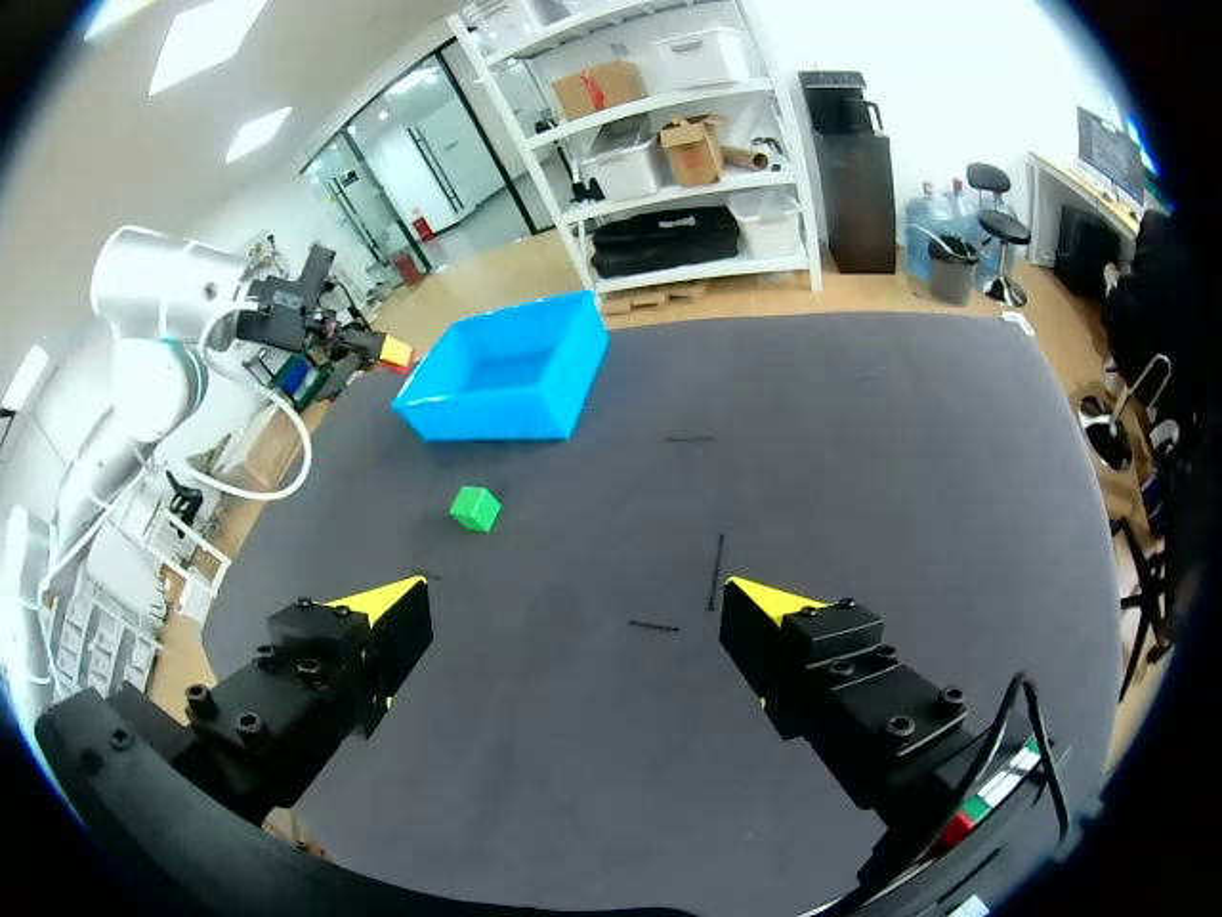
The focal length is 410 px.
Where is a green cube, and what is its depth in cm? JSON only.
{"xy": [474, 509], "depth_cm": 34.9}
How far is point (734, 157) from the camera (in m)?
1.318
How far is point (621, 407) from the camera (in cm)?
40.6
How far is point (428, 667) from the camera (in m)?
0.287
